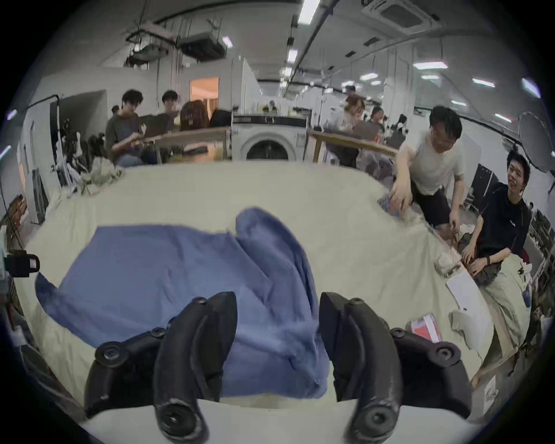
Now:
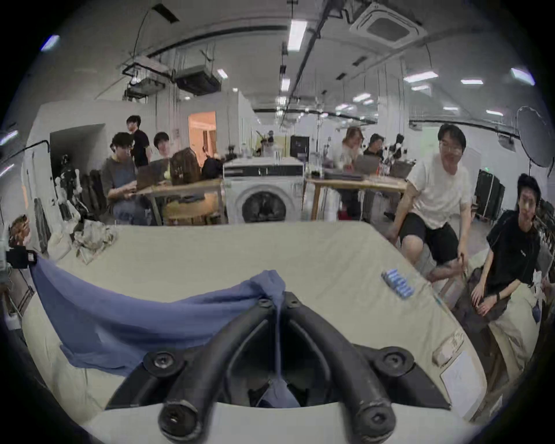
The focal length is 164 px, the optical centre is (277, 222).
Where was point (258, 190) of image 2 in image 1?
[263, 139]
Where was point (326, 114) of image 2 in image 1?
[331, 90]
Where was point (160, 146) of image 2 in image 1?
[167, 103]
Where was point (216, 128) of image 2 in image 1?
[218, 95]
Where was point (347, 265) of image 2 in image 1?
[345, 189]
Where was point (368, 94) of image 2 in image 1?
[375, 75]
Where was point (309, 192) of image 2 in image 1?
[310, 144]
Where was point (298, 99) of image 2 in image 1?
[304, 71]
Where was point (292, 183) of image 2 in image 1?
[296, 133]
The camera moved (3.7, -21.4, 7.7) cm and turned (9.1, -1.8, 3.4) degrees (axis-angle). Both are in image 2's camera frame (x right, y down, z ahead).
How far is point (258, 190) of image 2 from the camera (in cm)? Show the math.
Match in image 1: (263, 139)
Lens distortion: too large to triangulate
Depth by eye ≈ 118.2 cm
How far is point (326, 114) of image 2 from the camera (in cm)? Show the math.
Match in image 1: (331, 90)
Lens distortion: too large to triangulate
Depth by eye ≈ 621.4 cm
